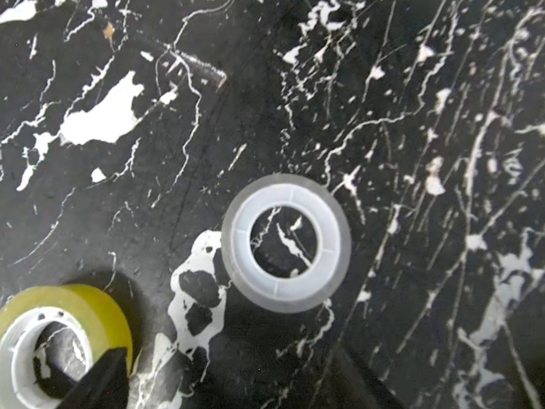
to point at the yellow-green tape roll at pixel [13, 403] how must the gripper move in left right and up down
(Unit: m) Return JSON. Use signs: + is right and up.
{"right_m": -0.074, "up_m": -0.022}
Looking at this photo, what's the depth of the yellow-green tape roll at pixel [13, 403]? (Unit: m) Return JSON.
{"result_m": 0.108}
